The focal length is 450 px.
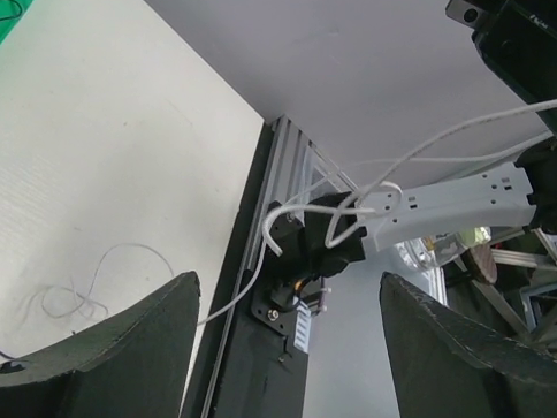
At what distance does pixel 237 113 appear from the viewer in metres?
0.714

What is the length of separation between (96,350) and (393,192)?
1.596 ft

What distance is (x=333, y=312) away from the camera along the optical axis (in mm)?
684

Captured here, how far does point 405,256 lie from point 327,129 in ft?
1.062

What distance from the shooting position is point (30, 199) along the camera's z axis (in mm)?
408

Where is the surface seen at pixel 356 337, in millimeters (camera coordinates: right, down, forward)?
(123, 204, 702)

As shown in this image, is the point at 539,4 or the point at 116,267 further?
the point at 116,267

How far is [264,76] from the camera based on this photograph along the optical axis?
76.8cm

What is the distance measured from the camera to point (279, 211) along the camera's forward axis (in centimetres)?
61.2

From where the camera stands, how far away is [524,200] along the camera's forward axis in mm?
487

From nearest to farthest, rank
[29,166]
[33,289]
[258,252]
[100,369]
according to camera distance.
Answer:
[100,369] < [33,289] < [29,166] < [258,252]

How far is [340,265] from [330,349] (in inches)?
6.70

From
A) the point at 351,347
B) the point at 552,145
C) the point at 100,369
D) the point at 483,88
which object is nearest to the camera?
the point at 100,369

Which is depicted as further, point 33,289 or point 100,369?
point 33,289

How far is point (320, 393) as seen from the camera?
58.4 cm

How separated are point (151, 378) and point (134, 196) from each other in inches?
16.64

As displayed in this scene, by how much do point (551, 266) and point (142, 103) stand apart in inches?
123.66

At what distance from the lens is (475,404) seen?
0.220 feet

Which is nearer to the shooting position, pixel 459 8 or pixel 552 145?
pixel 459 8

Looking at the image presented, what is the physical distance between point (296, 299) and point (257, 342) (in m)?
0.104

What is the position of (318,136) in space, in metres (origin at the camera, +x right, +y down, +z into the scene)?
(0.074, -0.134, 0.845)

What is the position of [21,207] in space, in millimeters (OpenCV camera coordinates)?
(-225, -1, 399)

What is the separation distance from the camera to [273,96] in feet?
2.602
